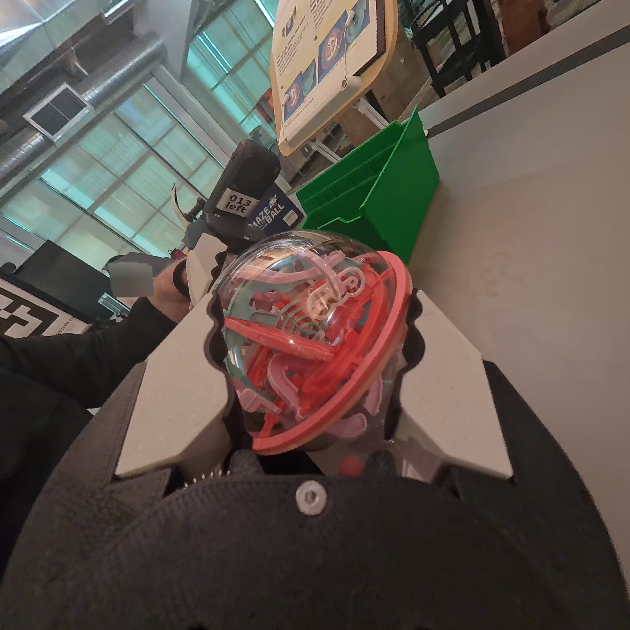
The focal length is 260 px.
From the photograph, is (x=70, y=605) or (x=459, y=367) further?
(x=459, y=367)

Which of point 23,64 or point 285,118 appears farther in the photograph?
point 23,64

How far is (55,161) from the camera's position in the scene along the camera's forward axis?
13.250 ft

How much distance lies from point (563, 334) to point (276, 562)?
216mm

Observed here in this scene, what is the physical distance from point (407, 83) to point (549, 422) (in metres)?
4.317

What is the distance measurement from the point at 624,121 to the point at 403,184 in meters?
0.192

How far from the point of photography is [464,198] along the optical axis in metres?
0.331

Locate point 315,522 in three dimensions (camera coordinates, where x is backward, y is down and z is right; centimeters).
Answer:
(-4.6, 3.6, 0.0)

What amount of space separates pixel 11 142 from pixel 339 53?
5029 mm

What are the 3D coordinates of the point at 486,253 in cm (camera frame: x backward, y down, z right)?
(-25.6, -6.0, 16.6)

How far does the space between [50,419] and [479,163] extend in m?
0.643

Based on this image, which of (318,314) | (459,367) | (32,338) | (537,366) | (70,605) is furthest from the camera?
(32,338)

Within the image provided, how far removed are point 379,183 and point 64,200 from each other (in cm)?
581.0

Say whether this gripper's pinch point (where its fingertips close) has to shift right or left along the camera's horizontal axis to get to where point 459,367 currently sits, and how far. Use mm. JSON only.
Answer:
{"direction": "right", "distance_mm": 46}

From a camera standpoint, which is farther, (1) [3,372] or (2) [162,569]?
(1) [3,372]

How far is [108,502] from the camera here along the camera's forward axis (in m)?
0.052

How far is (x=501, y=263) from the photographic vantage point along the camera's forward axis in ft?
0.781

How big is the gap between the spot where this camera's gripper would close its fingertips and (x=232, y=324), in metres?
0.051

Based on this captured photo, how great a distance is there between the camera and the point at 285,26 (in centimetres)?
51.9

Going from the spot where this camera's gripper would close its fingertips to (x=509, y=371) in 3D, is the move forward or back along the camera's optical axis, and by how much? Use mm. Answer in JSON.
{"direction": "forward", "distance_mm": 29}

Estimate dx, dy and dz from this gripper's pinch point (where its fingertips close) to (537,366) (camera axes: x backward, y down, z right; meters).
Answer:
(-0.020, 0.049, 0.145)

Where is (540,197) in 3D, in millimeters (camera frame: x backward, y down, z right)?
(-253, -113, 216)

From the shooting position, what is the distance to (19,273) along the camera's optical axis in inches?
113.85

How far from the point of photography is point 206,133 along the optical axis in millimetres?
4972

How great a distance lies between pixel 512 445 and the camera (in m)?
0.063

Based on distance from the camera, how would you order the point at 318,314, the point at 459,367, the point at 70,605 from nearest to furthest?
the point at 70,605, the point at 459,367, the point at 318,314

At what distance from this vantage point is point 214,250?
0.238m
